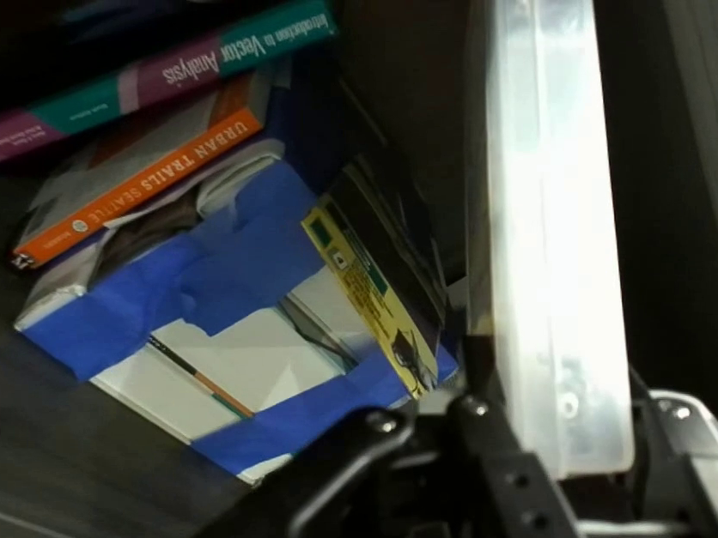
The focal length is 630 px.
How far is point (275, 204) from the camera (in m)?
0.329
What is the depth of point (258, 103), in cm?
33.2
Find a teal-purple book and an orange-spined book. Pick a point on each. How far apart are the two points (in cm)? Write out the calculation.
Teal-purple book: pixel (291, 27), depth: about 33.5 cm
Orange-spined book: pixel (165, 142), depth: about 34.3 cm
Gap in the image plane: about 9.2 cm
Depth gap = 34.3 - 33.5 = 0.8 cm
Distance = sqrt(gap in the image plane^2 + depth gap^2) = sqrt(9.2^2 + 0.8^2) = 9.2 cm
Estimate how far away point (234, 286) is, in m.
0.349
